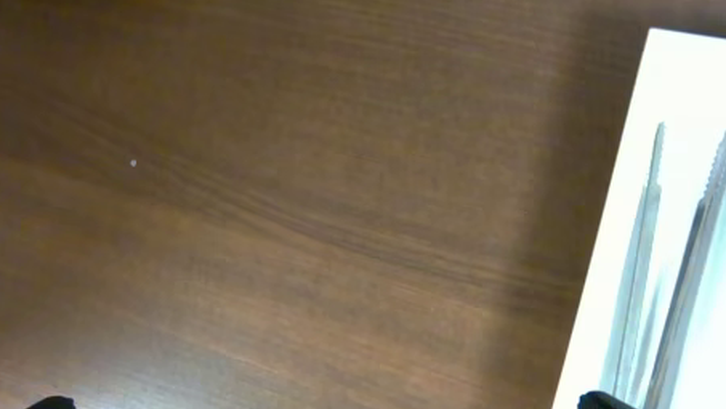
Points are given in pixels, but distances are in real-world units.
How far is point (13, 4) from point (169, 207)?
0.270 m

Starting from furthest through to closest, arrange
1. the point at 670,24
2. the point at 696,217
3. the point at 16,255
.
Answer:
the point at 16,255, the point at 670,24, the point at 696,217

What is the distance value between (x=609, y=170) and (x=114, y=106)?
40.7cm

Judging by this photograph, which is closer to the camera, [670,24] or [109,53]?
[670,24]

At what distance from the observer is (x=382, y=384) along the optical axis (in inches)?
14.89

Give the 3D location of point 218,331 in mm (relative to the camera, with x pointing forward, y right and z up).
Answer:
(404, -115, -101)

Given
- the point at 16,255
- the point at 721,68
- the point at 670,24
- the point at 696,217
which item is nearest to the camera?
the point at 721,68

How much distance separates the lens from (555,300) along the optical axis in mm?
372

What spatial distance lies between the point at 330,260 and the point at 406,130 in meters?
0.116

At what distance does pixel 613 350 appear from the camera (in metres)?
0.359

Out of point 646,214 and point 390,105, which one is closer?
point 646,214

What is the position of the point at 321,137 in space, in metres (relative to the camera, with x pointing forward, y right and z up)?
(0.419, -0.034, 0.053)

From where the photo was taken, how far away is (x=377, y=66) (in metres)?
0.422

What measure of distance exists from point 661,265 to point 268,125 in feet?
1.006

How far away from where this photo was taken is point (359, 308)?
390 millimetres

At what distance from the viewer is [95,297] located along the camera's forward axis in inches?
16.73

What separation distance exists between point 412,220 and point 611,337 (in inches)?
6.24

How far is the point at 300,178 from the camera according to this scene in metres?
0.416

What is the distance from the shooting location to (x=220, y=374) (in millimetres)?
397

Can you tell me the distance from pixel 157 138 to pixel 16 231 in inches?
6.22

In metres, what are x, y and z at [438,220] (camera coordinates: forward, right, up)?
(0.393, 0.055, -0.012)

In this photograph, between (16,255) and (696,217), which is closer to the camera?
(696,217)

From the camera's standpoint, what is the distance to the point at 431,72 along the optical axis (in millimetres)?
414
